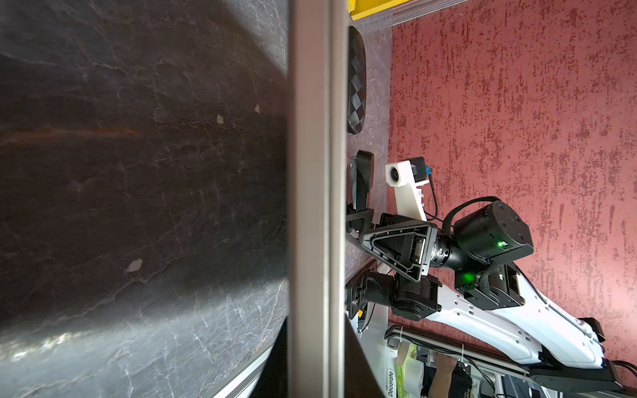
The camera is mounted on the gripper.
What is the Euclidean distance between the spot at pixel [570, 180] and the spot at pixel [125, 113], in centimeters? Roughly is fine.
Approx. 90 cm.
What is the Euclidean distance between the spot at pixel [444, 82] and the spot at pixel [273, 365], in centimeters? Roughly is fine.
Approx. 88 cm.
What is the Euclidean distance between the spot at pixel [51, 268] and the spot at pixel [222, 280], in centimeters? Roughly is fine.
Approx. 10 cm.
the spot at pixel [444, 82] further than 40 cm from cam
Yes.
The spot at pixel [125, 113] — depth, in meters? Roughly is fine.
Approx. 0.13 m.
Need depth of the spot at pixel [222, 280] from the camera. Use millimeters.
Approx. 194 mm.
